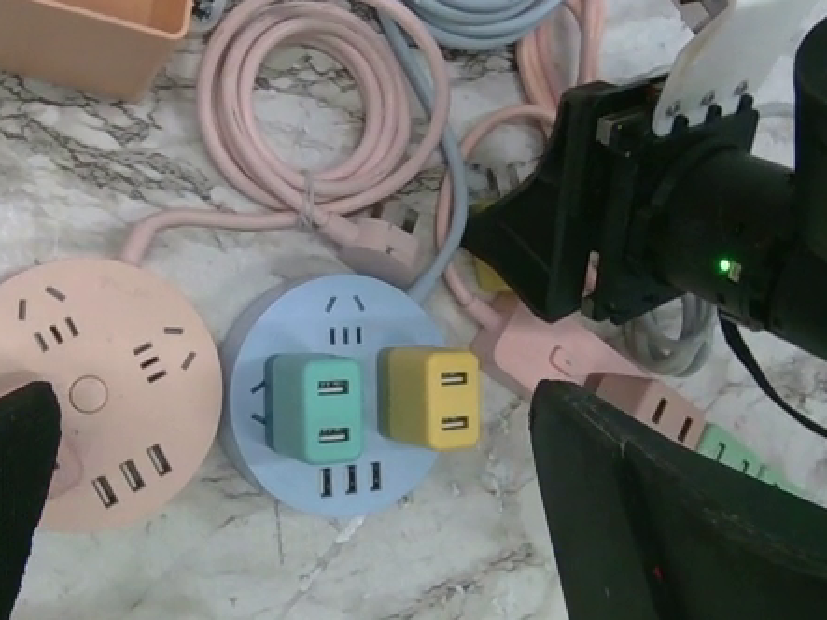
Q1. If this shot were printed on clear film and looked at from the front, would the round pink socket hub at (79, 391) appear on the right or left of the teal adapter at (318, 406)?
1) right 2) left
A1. 2

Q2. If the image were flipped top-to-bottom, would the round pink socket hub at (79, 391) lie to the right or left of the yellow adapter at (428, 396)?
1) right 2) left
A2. 2

